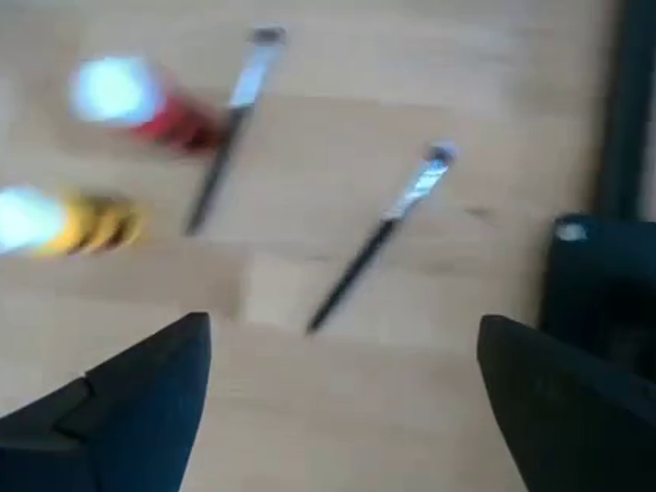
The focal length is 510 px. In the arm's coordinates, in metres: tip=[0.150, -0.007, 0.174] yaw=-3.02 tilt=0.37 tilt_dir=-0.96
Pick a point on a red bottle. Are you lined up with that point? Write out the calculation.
Red bottle: at (158, 113)
Spot straight below the gripper: (379, 270)
Offset right in the picture ≈ -0.099 m
Offset up in the picture ≈ 0.078 m
Picture right, in the arm's axes = (cos(yaw), sin(yaw)) = (cos(-3.02), sin(-3.02)) = (-0.993, -0.121)
Picture up, in the arm's axes = (-sin(yaw), cos(yaw)) = (0.121, -0.993)
Move = offset right · picture right + offset up · picture up = -0.099 · (-0.993, -0.121) + 0.078 · (0.121, -0.993) = (0.108, -0.065) m
New position = tip + move = (0.150, -0.007) + (0.108, -0.065) = (0.258, -0.072) m
Distance to move = √(0.108² + (-0.065)²) = 0.126 m
Lined up (within 0.02 m)? 0.126 ≥ 0.02, so no
